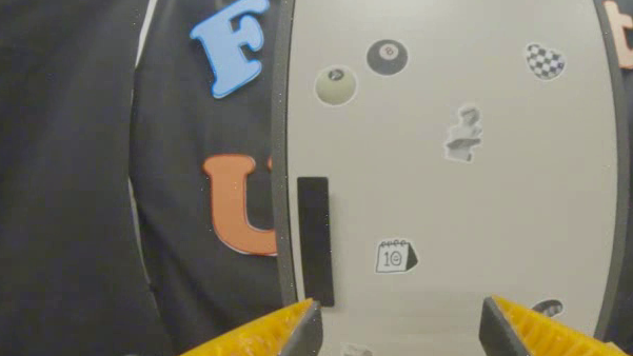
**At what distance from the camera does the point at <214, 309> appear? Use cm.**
It's 113.9 cm away.

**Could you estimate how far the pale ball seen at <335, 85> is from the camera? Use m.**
The pale ball seen at <335, 85> sits about 0.349 m away.

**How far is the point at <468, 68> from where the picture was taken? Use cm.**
31.2 cm, roughly.

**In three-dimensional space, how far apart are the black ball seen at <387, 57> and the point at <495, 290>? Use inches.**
Around 12.1 in, point to point.

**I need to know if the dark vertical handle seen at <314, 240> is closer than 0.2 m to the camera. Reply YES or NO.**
NO

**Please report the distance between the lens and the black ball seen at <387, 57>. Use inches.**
Roughly 13.2 in.

